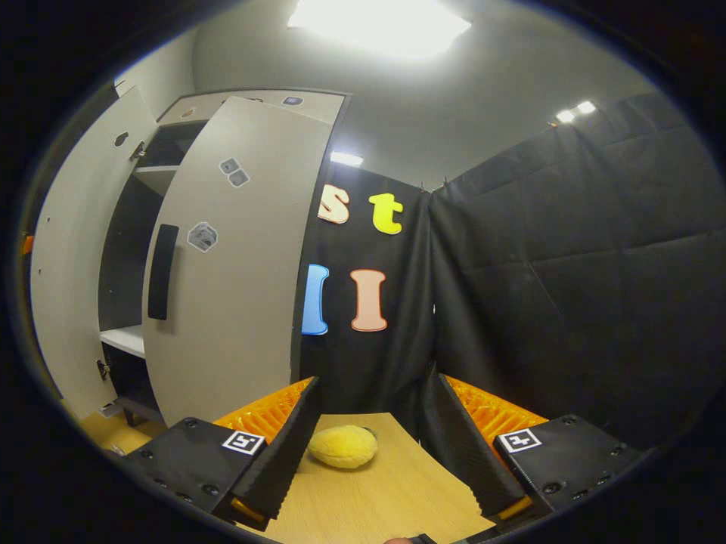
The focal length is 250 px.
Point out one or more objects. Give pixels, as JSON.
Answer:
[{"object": "tabletop", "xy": [376, 499]}, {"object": "dark handle", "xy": [161, 272]}]

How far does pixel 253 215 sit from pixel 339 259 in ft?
2.032

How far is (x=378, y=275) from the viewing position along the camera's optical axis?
108.0cm

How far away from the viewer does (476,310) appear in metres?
0.873

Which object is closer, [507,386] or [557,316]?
[557,316]

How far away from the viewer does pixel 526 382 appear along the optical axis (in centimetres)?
57.7

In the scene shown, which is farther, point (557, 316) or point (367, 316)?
point (367, 316)

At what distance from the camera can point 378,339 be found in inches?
40.70

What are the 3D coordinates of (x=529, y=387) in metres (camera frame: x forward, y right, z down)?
(0.559, 0.534, 0.424)

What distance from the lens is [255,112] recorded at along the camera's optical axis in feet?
1.460

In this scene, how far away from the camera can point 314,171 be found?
0.450 metres

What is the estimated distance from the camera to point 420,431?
0.871 m

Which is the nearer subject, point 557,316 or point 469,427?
point 469,427

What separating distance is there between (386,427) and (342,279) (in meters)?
0.734

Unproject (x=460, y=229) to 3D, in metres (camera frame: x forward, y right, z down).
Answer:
(1.042, 0.449, -0.228)

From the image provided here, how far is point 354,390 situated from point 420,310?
521mm

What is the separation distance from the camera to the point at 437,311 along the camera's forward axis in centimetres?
107.8

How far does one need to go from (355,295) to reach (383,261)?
0.755ft
